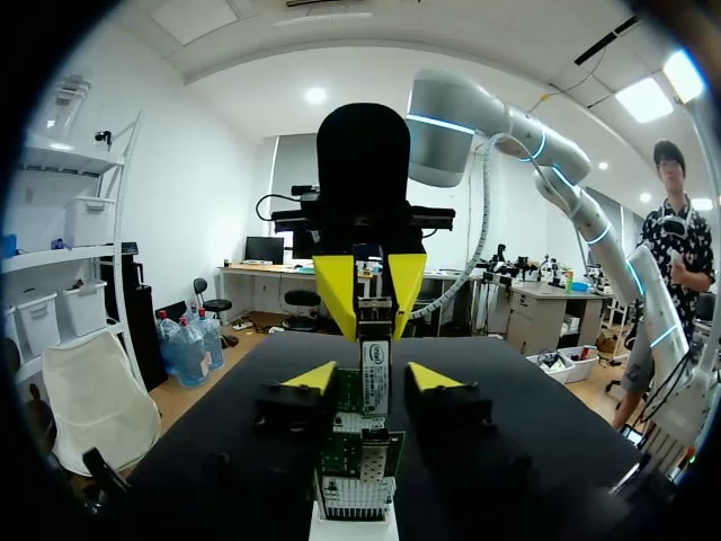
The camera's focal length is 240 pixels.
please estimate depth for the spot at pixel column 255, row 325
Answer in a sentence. From where the picture was taken, the spot at pixel column 255, row 325 is about 8.8 feet away.
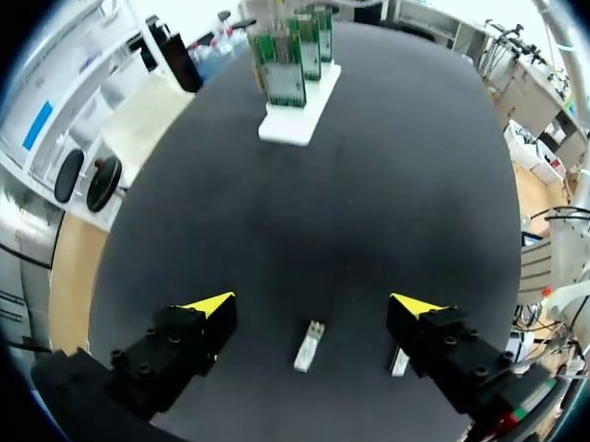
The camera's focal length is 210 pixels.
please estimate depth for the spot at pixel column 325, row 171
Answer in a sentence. From where the picture was taken, the spot at pixel column 325, row 171 is about 0.8 feet away.
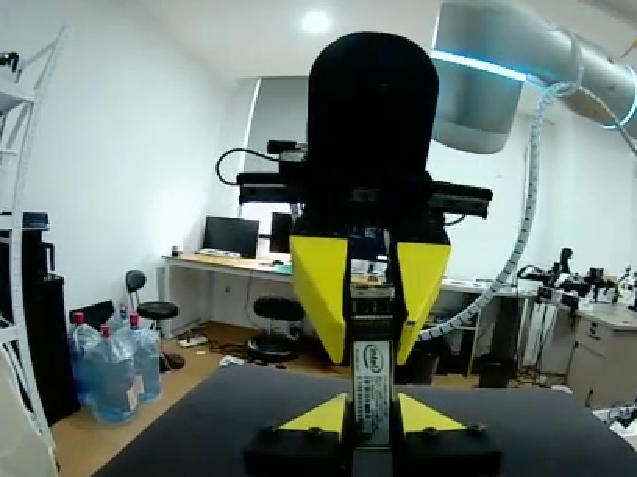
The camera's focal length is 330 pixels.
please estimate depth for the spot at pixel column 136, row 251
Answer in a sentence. From where the picture was taken, the spot at pixel column 136, row 251 is about 7.6 feet away.
